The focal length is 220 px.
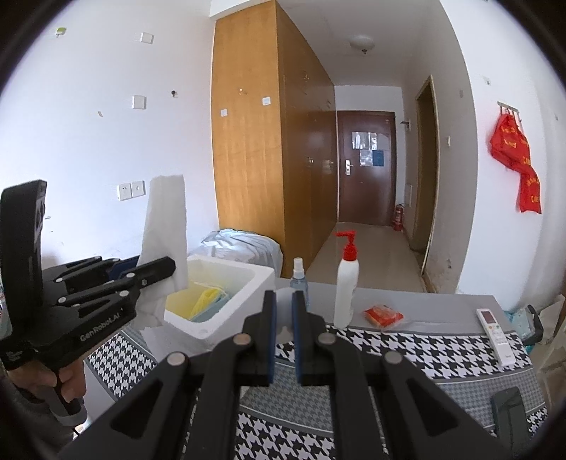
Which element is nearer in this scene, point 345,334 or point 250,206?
point 345,334

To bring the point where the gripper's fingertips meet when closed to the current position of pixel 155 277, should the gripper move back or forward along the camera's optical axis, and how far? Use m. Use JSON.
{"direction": "forward", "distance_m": 0.026}

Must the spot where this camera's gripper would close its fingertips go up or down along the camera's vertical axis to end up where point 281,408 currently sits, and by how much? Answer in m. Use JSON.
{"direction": "down", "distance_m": 0.210}

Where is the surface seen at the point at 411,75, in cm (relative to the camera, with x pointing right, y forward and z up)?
(173.7, 190.3, 224.0)

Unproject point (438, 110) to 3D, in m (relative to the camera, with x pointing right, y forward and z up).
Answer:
(1.384, 1.294, 1.163)

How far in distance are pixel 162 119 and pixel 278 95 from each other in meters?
0.780

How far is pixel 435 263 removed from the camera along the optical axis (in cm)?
158.3

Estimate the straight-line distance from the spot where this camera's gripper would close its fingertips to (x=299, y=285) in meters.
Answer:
0.327

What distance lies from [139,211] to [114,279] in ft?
3.782

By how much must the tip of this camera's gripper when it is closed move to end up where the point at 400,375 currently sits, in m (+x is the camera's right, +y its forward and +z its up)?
(0.036, -0.077, -0.007)

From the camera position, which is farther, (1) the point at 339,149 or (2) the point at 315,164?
(1) the point at 339,149

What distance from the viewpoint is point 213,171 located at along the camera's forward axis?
1.608 meters

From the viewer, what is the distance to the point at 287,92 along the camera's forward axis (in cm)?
133.9

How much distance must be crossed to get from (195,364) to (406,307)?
0.515m

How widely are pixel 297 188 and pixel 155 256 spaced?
1633 mm

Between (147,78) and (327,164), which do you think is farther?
(327,164)

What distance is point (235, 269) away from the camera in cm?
35.1

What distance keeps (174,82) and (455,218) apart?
7.211ft

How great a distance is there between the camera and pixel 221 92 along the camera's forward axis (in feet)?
4.426

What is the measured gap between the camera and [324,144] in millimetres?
2550

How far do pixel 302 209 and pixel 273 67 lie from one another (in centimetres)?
122.4

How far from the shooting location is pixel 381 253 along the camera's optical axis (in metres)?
2.531

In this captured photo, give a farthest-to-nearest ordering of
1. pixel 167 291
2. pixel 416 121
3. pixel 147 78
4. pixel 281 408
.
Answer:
pixel 416 121, pixel 147 78, pixel 281 408, pixel 167 291

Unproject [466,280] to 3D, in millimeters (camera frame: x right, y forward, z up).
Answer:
(1208, 1029, -263)

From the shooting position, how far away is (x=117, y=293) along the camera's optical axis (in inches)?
4.23

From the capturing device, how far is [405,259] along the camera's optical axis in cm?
232.0

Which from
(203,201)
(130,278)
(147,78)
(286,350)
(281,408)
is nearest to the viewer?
(130,278)
